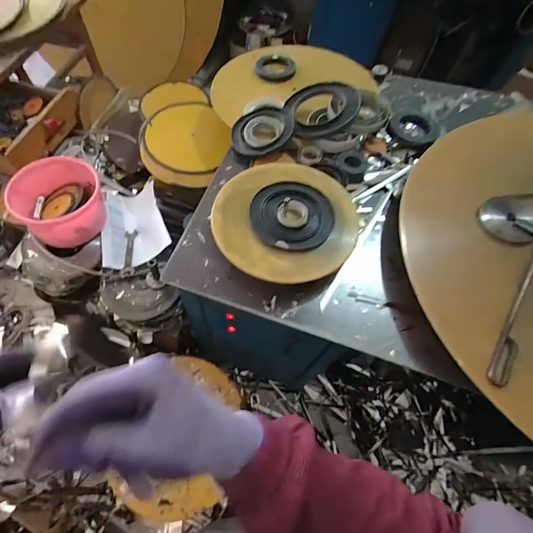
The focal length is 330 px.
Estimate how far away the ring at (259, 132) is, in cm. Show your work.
Edge pixels: (231, 131), (293, 131)
Physical span ≈ 15.6 cm
Span in the image = 293 - 231 = 62 px
Distance = focal length × physical span / span in the image = 330 × 15.6 / 62 = 83.0 cm
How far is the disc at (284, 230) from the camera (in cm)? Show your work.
Edge pixels: (210, 223), (359, 223)
Physical span ≈ 28.8 cm
Span in the image = 359 - 210 = 149 px
Distance = focal length × physical span / span in the image = 330 × 28.8 / 149 = 63.8 cm
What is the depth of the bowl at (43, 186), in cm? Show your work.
Edge pixels: (3, 201), (103, 201)
Physical span ≈ 26.5 cm
Span in the image = 103 - 3 = 100 px
Distance = focal length × physical span / span in the image = 330 × 26.5 / 100 = 87.5 cm
